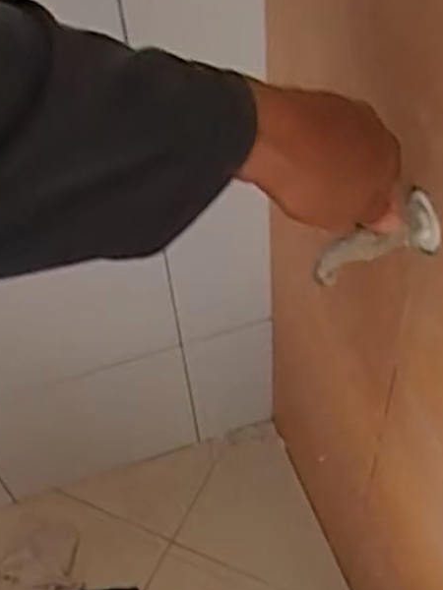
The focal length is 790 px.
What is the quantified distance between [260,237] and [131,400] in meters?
0.34

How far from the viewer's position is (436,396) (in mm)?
594

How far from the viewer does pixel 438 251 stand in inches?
20.66

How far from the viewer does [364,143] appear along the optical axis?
44.3cm

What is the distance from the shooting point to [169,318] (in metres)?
1.06

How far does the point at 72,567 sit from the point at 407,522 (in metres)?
0.62

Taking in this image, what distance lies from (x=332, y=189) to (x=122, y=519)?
93.6 centimetres

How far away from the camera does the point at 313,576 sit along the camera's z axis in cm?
114.4

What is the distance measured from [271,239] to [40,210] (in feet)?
2.24

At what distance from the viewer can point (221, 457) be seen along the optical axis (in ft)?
4.22

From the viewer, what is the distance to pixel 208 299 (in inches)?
40.96

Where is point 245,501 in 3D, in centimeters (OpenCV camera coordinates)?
(3.9, 33.4, 124.5)

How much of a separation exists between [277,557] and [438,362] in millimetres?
711

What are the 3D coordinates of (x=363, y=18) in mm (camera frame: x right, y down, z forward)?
(119, -224, 687)

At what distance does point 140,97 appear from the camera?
0.36 m

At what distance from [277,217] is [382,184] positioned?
519mm

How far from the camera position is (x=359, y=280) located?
0.63 m

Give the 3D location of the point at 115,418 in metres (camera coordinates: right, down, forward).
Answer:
(-0.156, 0.186, 1.175)
